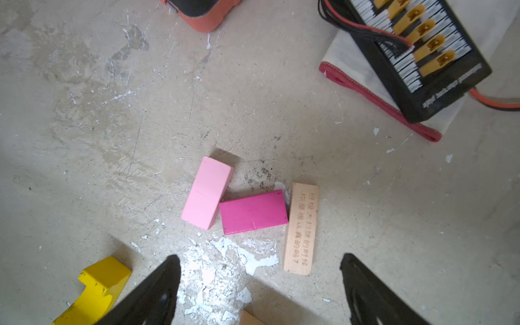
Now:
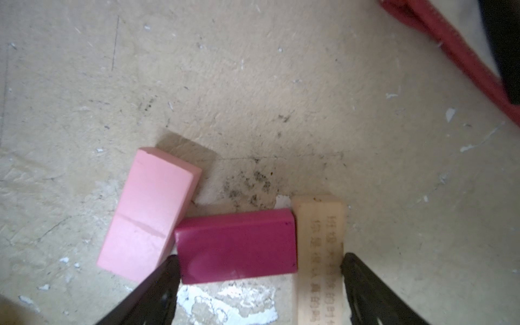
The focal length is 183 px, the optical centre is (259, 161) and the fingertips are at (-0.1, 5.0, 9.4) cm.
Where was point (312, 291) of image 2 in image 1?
[296, 236]
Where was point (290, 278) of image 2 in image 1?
[284, 232]
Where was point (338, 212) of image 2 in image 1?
[315, 191]
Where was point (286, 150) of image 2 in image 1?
[279, 155]
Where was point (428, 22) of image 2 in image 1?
[349, 84]
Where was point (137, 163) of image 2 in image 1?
[203, 162]
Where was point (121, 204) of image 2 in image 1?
[194, 184]
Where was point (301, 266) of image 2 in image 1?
[291, 220]
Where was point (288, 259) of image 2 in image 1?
[282, 216]
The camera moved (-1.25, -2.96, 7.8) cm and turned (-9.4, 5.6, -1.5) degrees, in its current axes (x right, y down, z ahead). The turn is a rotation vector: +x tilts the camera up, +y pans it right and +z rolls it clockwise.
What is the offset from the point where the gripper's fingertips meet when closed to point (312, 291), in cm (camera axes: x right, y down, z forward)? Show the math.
In image 1: (296, 236)
Lens distortion: small
Corrected for the turn = (296, 236) rotated by (9.4, -5.6, 1.5) degrees = (275, 203)
Shift in y = 203 - 291 = -88 px
Pixels from centre = 203 - 161 = 42 px
Depth = (focal length * move down - pixels from centre * move ahead) / shift = (183 * (-2.96) - 42 * 7.8) / (-88) = (-541.68 - 327.6) / (-88) = -869.28 / (-88) = 9.9 cm
Right of the camera ≈ 2.9 cm
Down from the camera ≈ 6.6 cm
From the fingertips = (right, down, depth) - fingertips = (2.9, 6.6, 9.9) - (-0.1, 5.0, 9.4) = (3.0, 1.6, 0.5) cm
Between the fingers? maybe
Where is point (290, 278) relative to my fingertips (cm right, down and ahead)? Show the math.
In image 1: (284, 232)
Lens distortion: small
Corrected for the turn = (284, 232) rotated by (9.4, -5.6, 1.5) degrees = (264, 199)
Shift in y = 199 - 278 = -79 px
Pixels from centre = 199 - 161 = 38 px
Depth = (focal length * move down - pixels from centre * move ahead) / shift = (183 * (-2.96) - 38 * 7.8) / (-79) = (-541.68 - 296.4) / (-79) = -838.08 / (-79) = 10.6 cm
Right of the camera ≈ 1.7 cm
Down from the camera ≈ 6.3 cm
From the fingertips = (right, down, depth) - fingertips = (1.7, 6.3, 10.6) - (-0.1, 5.0, 9.4) = (1.8, 1.3, 1.2) cm
Between the fingers? maybe
